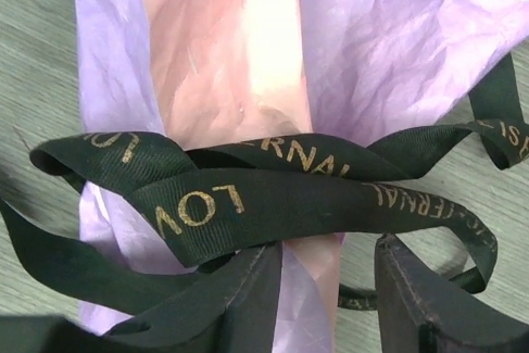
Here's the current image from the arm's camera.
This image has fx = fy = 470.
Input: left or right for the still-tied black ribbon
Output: left
